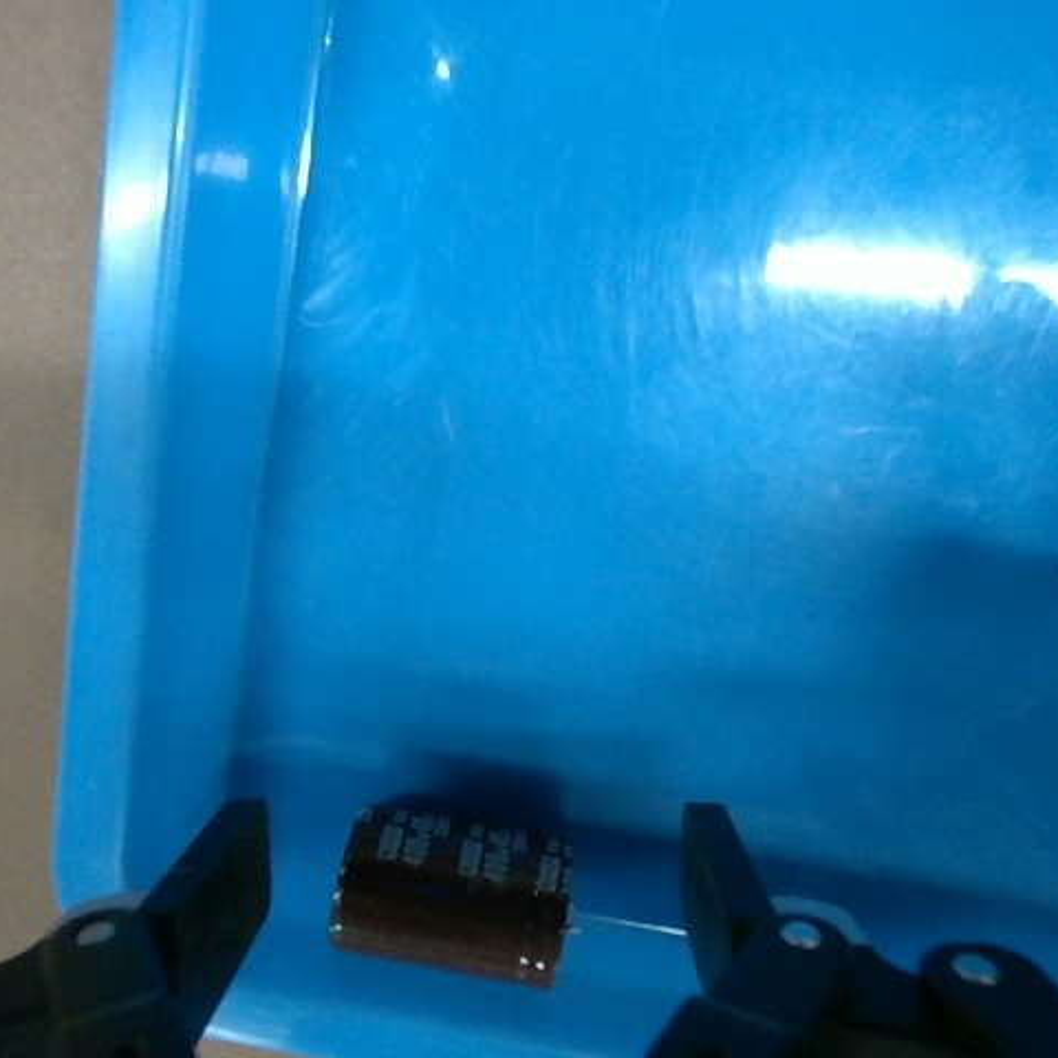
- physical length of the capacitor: 5 cm
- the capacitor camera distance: 17 cm
